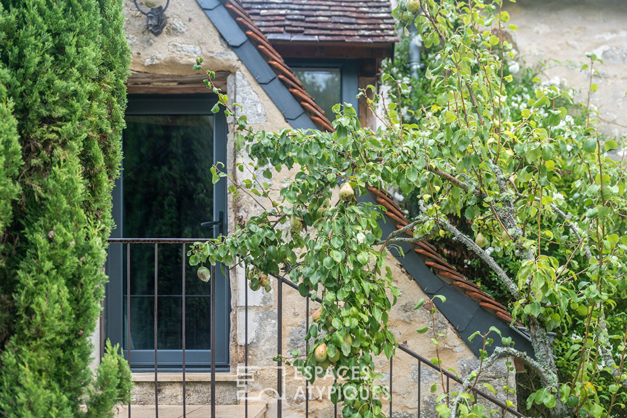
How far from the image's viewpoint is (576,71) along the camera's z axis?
221 inches

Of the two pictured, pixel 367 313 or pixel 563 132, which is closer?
pixel 367 313

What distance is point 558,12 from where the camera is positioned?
5723 millimetres

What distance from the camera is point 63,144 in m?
1.84

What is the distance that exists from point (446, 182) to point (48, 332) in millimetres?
1939

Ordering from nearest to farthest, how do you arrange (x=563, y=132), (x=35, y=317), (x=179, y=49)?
(x=35, y=317), (x=179, y=49), (x=563, y=132)

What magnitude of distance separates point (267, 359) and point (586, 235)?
2.08 m

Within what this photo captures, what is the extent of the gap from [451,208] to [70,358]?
1.96m

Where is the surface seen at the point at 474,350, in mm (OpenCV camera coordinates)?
(1047, 923, 3004)

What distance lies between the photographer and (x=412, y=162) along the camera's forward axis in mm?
2105

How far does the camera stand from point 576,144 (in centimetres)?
291

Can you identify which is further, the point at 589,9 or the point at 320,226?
the point at 589,9

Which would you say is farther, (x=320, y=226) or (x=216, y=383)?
(x=216, y=383)

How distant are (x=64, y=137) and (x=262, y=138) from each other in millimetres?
860

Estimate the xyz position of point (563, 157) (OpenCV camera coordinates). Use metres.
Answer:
(2.17, -0.45, 4.02)

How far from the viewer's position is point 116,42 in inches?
83.0

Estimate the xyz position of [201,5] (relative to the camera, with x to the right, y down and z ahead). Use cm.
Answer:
(-79, -143, 324)

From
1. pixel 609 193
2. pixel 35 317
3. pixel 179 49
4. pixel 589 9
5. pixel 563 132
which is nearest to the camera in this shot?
pixel 35 317

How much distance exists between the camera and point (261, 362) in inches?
123

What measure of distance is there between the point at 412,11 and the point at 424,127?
2.19ft

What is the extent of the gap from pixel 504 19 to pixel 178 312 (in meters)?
3.22

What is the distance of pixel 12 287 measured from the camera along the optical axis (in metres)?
1.77

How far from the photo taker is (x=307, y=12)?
4398 mm
